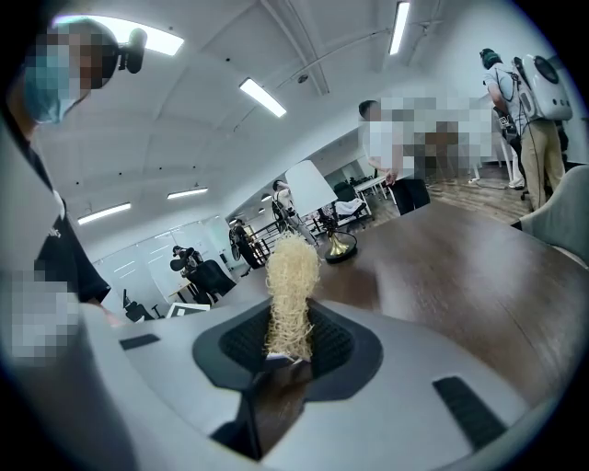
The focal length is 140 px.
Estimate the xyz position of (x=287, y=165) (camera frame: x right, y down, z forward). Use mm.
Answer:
(-154, -1945, 3847)

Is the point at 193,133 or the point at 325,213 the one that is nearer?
the point at 325,213

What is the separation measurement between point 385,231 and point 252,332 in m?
0.611

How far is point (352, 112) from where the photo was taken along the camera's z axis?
277.2cm

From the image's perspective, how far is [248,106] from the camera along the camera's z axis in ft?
8.325

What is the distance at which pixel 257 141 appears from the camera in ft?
12.416

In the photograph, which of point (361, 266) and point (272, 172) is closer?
point (361, 266)

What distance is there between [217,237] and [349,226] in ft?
14.874

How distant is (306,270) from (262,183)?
4.590 meters

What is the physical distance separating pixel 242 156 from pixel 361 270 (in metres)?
4.920

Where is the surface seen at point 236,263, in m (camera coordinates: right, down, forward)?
(-2.031, 1.186, 4.760)

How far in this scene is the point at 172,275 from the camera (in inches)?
120.25

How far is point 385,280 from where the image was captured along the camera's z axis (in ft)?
0.942

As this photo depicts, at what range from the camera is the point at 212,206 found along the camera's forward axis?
518.5cm

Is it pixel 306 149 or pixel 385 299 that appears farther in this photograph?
pixel 306 149

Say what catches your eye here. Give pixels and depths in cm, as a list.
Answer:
- scrubber (293, 295): 9.9 cm

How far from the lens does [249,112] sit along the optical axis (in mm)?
2698

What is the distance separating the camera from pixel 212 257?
434.1 centimetres
